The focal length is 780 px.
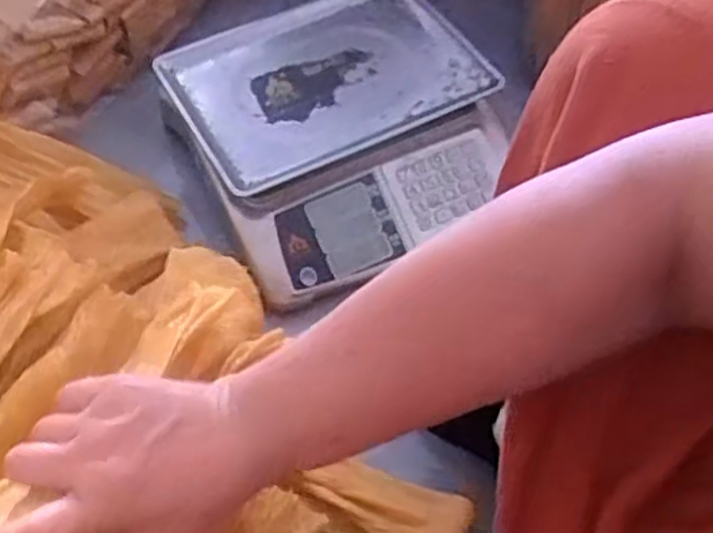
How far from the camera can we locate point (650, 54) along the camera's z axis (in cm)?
40.2

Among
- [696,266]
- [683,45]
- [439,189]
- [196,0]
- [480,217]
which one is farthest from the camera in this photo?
[196,0]

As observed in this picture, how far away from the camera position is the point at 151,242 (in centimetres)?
85.9

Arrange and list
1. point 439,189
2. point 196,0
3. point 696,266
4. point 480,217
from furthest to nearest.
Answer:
point 196,0, point 439,189, point 480,217, point 696,266

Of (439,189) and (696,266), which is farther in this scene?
(439,189)

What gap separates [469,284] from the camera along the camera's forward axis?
354mm

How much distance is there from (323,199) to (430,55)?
0.231 metres

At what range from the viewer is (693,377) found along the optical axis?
1.302 ft

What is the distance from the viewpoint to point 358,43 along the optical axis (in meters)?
0.967

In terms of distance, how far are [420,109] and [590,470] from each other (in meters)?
0.567

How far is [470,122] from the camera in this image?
91.8 cm

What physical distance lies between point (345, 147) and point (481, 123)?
0.163 m

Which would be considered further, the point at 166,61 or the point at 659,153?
the point at 166,61

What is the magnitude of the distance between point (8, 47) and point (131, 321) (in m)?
0.526

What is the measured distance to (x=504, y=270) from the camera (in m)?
0.348

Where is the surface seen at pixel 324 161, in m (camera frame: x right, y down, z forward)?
(-0.038, -0.113, 0.863)

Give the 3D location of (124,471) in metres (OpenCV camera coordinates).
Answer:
(-0.109, 0.097, 0.352)

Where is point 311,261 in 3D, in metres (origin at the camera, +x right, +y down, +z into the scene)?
(-0.052, -0.005, 0.851)

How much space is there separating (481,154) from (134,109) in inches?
18.35

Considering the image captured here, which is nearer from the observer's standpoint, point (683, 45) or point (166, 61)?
point (683, 45)

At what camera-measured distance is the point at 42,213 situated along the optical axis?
846mm

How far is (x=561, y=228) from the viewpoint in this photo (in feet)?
1.102

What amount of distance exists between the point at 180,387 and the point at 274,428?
5.4 cm
